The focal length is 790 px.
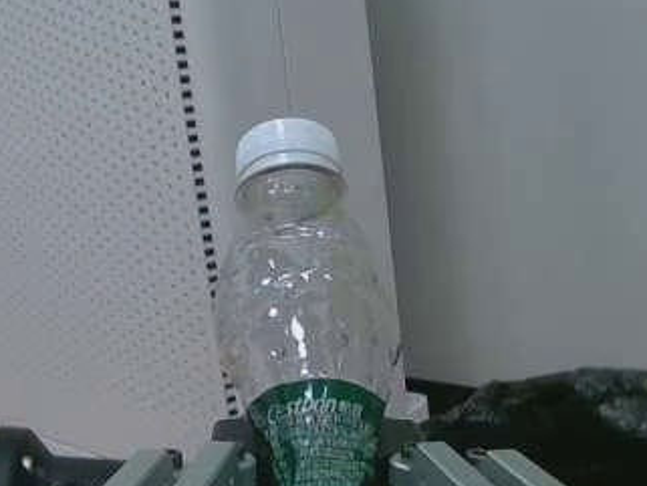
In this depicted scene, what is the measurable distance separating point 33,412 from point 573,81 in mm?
825

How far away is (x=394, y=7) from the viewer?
1.120 meters

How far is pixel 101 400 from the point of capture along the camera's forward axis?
93.1 centimetres

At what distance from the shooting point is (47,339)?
38.61 inches

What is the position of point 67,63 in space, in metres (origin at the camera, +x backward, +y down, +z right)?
(-0.830, -0.192, -0.274)

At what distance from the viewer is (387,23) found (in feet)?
3.706

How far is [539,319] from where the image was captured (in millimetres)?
1076

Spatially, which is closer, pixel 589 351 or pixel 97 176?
pixel 97 176

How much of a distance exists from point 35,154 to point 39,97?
0.228 ft

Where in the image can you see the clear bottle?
(305, 313)

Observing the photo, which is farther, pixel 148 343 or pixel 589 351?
pixel 589 351

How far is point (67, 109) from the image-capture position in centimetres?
84.7

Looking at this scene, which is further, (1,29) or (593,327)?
(593,327)

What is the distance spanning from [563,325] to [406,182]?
0.980 ft

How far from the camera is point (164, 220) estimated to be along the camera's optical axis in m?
0.785

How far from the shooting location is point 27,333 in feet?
3.313

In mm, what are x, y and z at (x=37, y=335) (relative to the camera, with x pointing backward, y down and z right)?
(-994, 120, -369)

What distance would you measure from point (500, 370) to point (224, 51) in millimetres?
626
